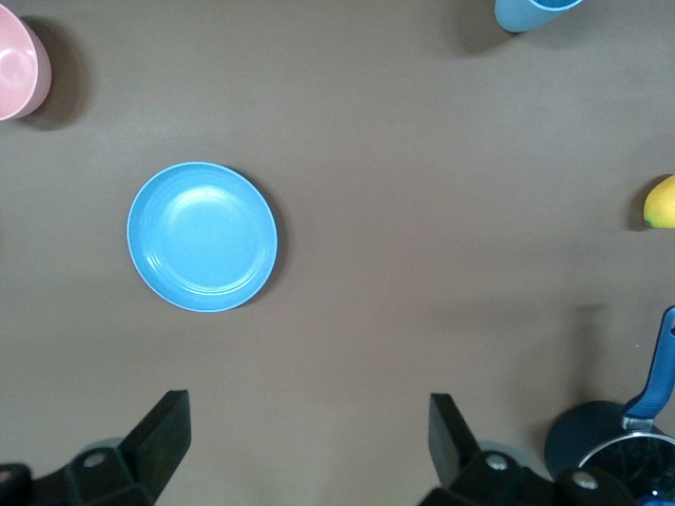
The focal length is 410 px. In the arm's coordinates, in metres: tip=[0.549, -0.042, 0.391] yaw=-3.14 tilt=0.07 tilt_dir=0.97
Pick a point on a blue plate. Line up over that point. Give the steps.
Blue plate: at (203, 237)
Spot straight below the gripper: (341, 247)
Error right in the image ≈ -0.187 m
Error up in the image ≈ 0.015 m
Image right, in the arm's axes = (cos(yaw), sin(yaw)) = (cos(-3.14), sin(-3.14)) = (-1.000, -0.002)
Image up, in the arm's axes = (-sin(yaw), cos(yaw)) = (0.002, -1.000)
Move = error right × image right + error up × image up = -0.187 × (-1.000, -0.002) + 0.015 × (0.002, -1.000) = (0.187, -0.015) m
Goal = tip + move = (0.549, -0.042) + (0.187, -0.015) = (0.736, -0.057) m
Distance to move = √(0.187² + (-0.015)²) = 0.188 m
Lined up before moving (within 0.02 m)? 0.188 ≥ 0.02, so no
